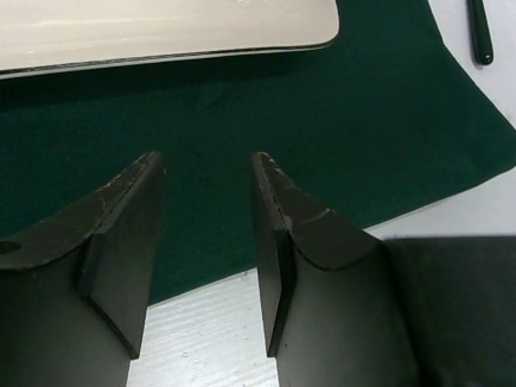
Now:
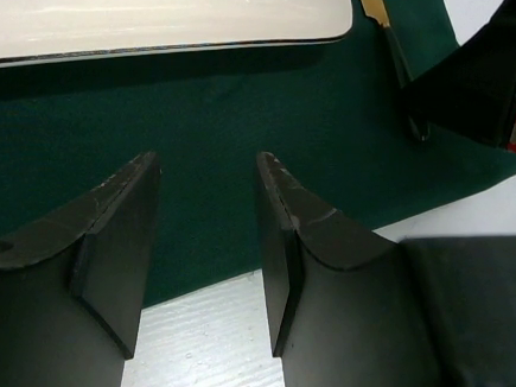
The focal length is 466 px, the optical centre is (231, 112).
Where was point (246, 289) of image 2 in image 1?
[240, 288]
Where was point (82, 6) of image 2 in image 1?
[76, 19]
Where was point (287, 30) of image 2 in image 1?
[275, 37]
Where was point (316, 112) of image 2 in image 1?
[305, 116]
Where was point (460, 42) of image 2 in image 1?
[446, 44]
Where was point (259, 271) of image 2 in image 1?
[253, 270]
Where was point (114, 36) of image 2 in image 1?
[107, 47]
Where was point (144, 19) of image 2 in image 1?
[136, 30]
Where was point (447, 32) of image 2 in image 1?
[434, 35]
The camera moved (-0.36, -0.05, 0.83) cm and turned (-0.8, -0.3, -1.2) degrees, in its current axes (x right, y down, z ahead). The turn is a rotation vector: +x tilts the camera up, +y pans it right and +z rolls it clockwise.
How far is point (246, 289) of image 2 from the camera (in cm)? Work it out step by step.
In image 1: (240, 288)
Lens distortion: small
With the camera's turn undone = (240, 288) rotated by (0.8, 0.3, 1.2) degrees = (239, 281)
Parallax in y = 281 - 289 = -8 px, too small to triangulate
Estimated depth: about 23.0 cm
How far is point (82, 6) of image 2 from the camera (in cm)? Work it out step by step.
In image 1: (76, 19)
Lens distortion: small
With the camera's turn undone = (76, 19) rotated by (0.8, 0.3, 1.2) degrees = (80, 9)
Parallax in y = 9 - 6 = 3 px, too small to triangulate
Estimated depth: about 21.6 cm
